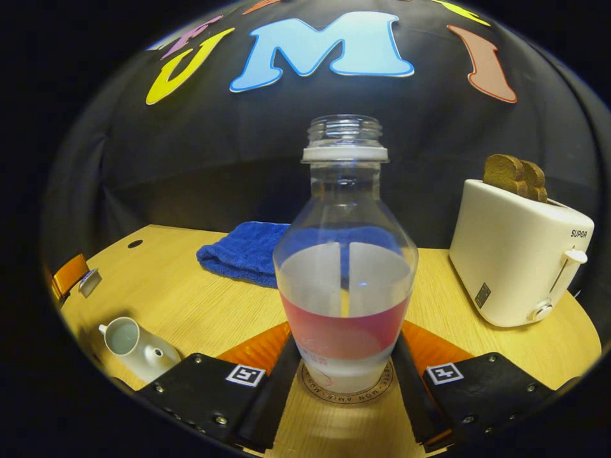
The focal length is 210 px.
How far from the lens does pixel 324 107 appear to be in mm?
273

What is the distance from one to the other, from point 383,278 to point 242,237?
1.021 ft

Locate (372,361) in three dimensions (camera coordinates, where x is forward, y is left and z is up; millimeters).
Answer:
(76, -29, -75)

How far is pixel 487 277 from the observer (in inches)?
5.66

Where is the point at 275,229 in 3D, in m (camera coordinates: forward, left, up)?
(0.363, 0.055, -0.002)

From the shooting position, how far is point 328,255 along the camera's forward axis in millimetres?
68

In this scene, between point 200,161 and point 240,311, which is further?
point 200,161

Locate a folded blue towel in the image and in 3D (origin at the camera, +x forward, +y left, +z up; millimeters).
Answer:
[240, 251], at (292, 98, -37)

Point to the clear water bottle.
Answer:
[345,254]

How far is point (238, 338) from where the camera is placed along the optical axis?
17.1 cm

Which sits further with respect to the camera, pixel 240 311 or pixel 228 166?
pixel 228 166

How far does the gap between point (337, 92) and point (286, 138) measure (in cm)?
12.4

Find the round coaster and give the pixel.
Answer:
(317, 389)

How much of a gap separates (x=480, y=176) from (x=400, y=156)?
0.159 meters

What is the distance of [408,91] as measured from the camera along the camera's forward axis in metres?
0.224

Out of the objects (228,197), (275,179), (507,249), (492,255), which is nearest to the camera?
(507,249)

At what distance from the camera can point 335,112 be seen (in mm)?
272

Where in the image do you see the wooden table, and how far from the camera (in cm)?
(202, 305), 21.9 cm

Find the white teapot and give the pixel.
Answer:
(133, 346)

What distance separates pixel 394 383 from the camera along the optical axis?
10.0cm

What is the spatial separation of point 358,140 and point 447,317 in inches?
8.72

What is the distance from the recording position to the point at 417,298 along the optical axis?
0.204m

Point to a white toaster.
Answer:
(517, 254)
